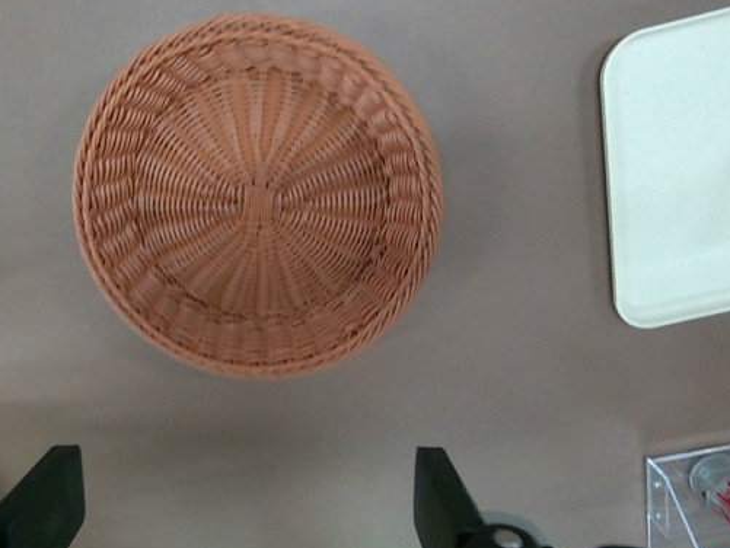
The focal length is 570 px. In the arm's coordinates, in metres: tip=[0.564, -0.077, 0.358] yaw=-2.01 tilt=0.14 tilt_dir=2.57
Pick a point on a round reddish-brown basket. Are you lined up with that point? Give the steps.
Round reddish-brown basket: at (260, 193)
Where the gripper would land: (285, 215)
Offset right in the picture ≈ -0.021 m
Offset up in the picture ≈ 0.020 m
Picture right, in the arm's axes = (cos(yaw), sin(yaw)) = (cos(-2.01), sin(-2.01)) = (-0.425, -0.905)
Picture up, in the arm's axes = (-sin(yaw), cos(yaw)) = (0.905, -0.425)
Move = offset right * picture right + offset up * picture up = -0.021 * (-0.425, -0.905) + 0.020 * (0.905, -0.425) = (0.027, 0.011) m
Goal = tip + move = (0.564, -0.077) + (0.027, 0.011) = (0.591, -0.066) m
Distance to move = sqrt(0.027^2 + 0.011^2) = 0.029 m
Lined up (within 0.02 m)? 0.029 >= 0.02, so no
